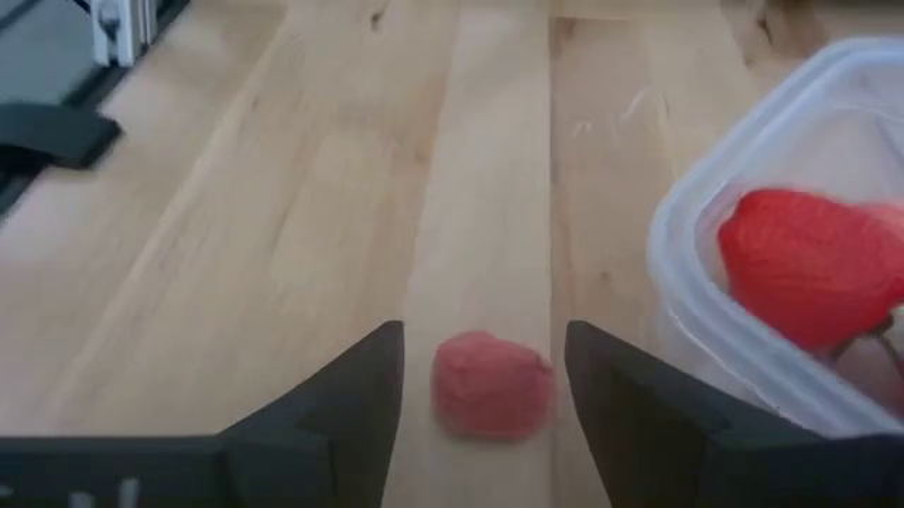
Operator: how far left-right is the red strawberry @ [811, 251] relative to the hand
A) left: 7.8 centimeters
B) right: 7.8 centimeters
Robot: B
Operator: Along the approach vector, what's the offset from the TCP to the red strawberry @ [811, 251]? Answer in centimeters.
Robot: 0.8 centimeters
